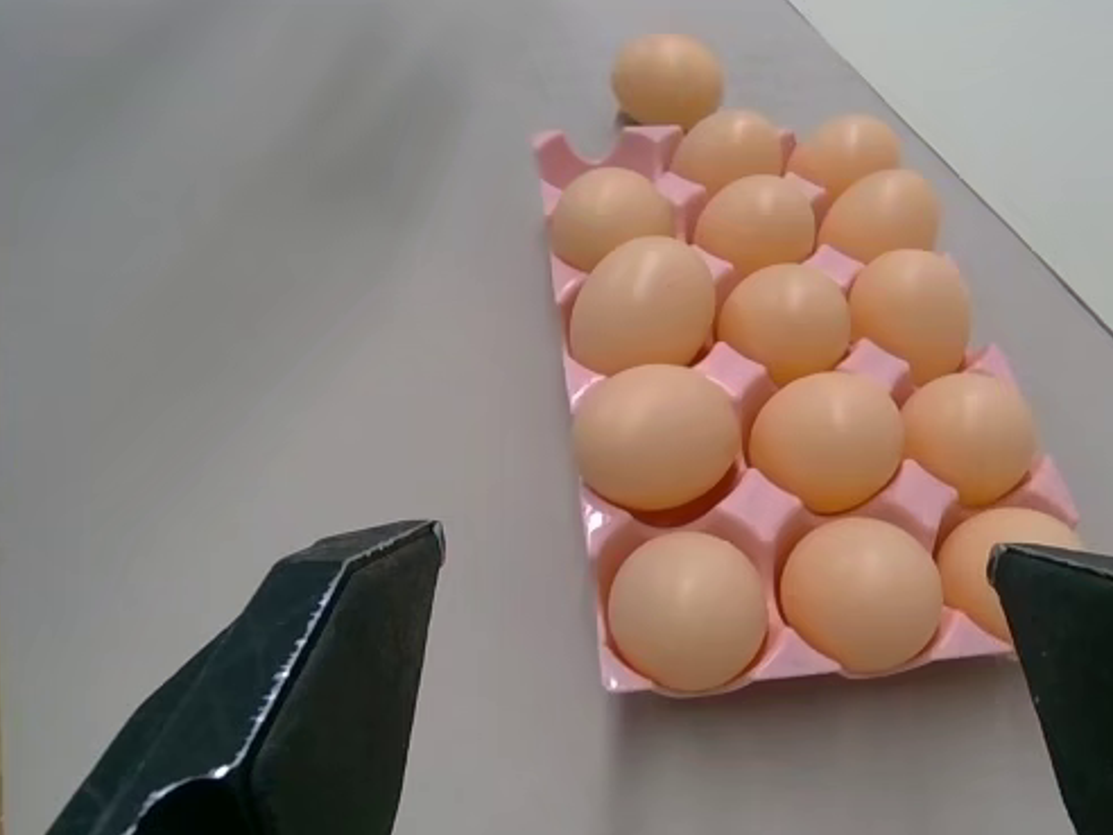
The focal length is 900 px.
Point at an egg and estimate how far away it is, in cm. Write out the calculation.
Position in the image: (670, 75)
Endpoints: (611, 81), (725, 81)
Apparent size = 725 - 611 = 114 px
Actual size ≈ 5.0 cm
Distance from the camera = focal length · actual size / apparent size = 900 · 5.0 / 114 = 39.5 cm
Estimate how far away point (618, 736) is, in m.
0.228
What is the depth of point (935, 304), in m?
0.278
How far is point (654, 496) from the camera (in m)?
0.232
